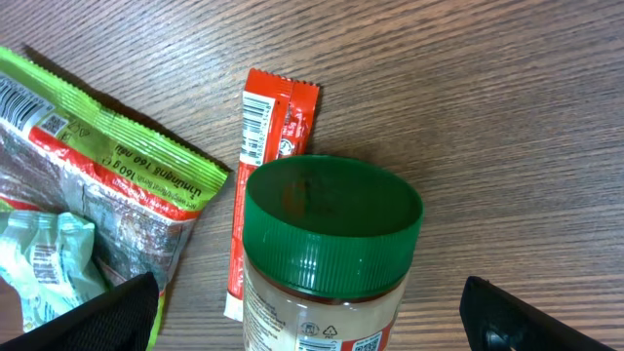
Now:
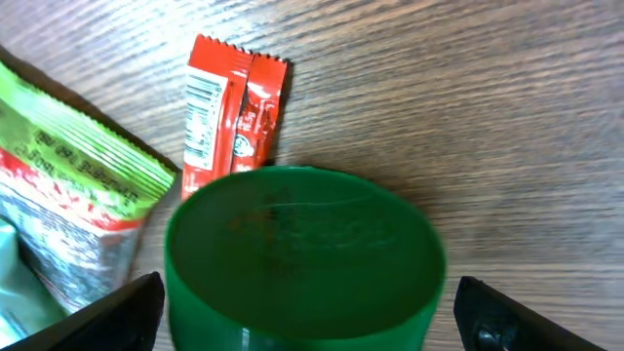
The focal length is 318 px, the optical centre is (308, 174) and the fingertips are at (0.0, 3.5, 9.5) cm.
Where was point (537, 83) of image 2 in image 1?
[487, 94]
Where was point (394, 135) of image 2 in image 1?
[396, 133]
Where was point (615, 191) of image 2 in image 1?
[543, 162]
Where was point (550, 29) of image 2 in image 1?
[491, 61]
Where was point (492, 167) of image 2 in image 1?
[464, 151]
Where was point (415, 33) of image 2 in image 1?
[407, 64]
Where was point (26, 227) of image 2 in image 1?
[107, 223]
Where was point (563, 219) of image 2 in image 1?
[512, 184]
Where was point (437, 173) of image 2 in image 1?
[427, 158]
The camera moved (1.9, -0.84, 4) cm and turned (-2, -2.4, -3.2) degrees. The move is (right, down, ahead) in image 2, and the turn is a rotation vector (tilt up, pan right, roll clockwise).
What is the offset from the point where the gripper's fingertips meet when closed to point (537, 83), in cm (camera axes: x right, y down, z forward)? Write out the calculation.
Same point in image 1: (487, 94)
Lens distortion: small
Without the rotation = (487, 94) rotated by (2, 2.4, 3.2) degrees = (511, 91)
Disparity in x = 511 - 537 = -26 px
Pixels from centre = 511 - 308 = 203 px
Depth = (focal length · move right - pixels from centre · move ahead) / disparity = (318 · 1.9 - 203 · 4) / (-26) = (604.2 - 812) / (-26) = -207.8 / (-26) = 8.0 cm
Right of the camera = (x - centre x) · depth / focal length = (537 - 308) · 8.0 / 318 = 5.8 cm
Down from the camera = (y - centre y) · depth / focal length = (83 - 174) · 8.0 / 318 = -2.3 cm
Offset = (right, down, depth) - fingertips = (5.8, -2.3, 8.0) - (0.0, 3.5, 9.5) = (5.8, -5.8, -1.5) cm
Is that point where the fingertips would close? no
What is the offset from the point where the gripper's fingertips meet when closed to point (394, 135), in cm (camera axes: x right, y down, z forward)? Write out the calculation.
Same point in image 1: (396, 133)
Lens distortion: small
Without the rotation = (396, 133) rotated by (2, 2.4, 3.2) degrees = (414, 127)
Disparity in x = 414 - 394 = 20 px
Pixels from centre = 414 - 308 = 106 px
Depth = (focal length · move right - pixels from centre · move ahead) / disparity = (318 · 1.9 - 106 · 4) / 20 = (604.2 - 424) / 20 = 180.2 / 20 = 9.0 cm
Right of the camera = (x - centre x) · depth / focal length = (394 - 308) · 9.0 / 318 = 2.4 cm
Down from the camera = (y - centre y) · depth / focal length = (135 - 174) · 9.0 / 318 = -1.1 cm
Offset = (right, down, depth) - fingertips = (2.4, -1.1, 9.0) - (0.0, 3.5, 9.5) = (2.4, -4.6, -0.5) cm
Is that point where the fingertips would close? no
